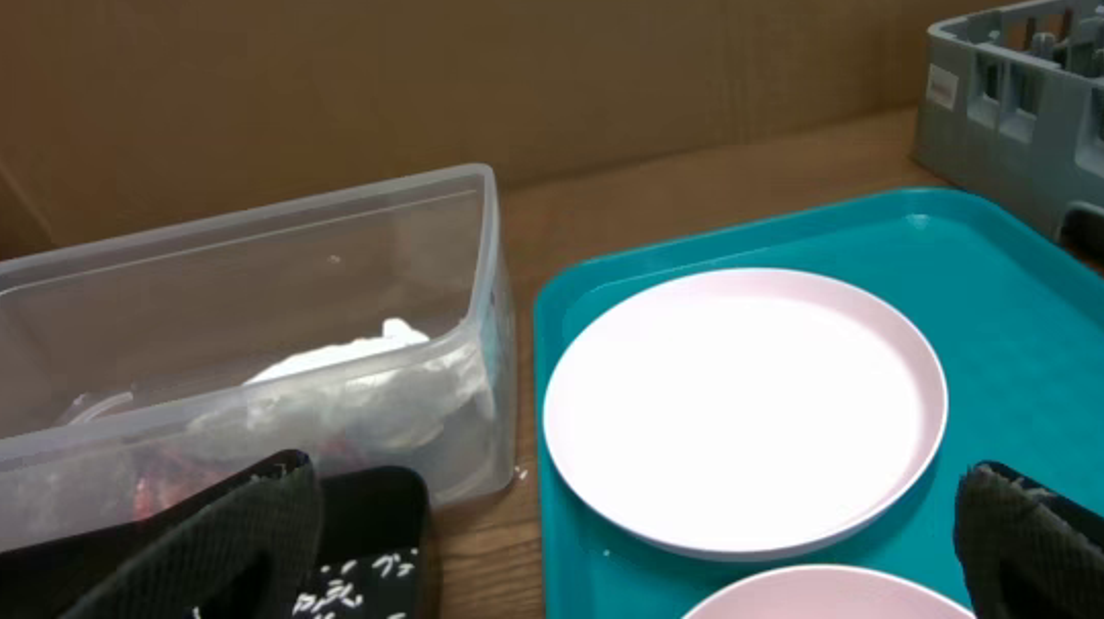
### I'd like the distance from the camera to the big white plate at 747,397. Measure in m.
Roughly 0.331m.

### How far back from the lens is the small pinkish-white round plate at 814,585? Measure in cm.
Estimated at 20.0cm.

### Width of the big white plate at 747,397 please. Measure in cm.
Maybe 18.0cm.

